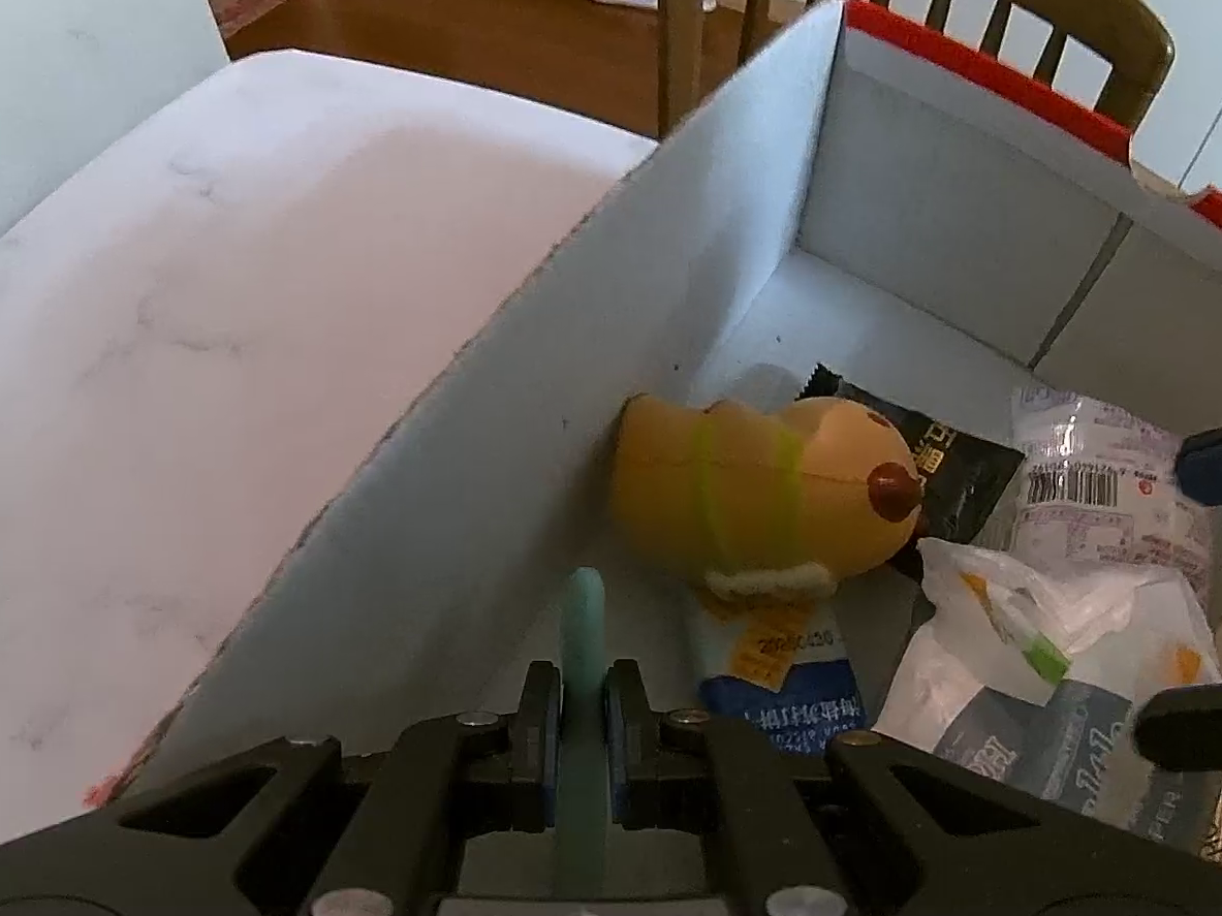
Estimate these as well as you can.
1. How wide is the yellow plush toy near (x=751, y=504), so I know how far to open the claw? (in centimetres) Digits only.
4.2
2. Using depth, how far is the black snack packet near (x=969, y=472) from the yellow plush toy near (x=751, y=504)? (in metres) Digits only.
0.074
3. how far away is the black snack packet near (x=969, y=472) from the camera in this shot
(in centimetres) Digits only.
19.4
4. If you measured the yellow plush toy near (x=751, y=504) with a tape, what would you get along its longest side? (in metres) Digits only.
0.074
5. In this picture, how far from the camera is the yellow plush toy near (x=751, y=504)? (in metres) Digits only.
0.169
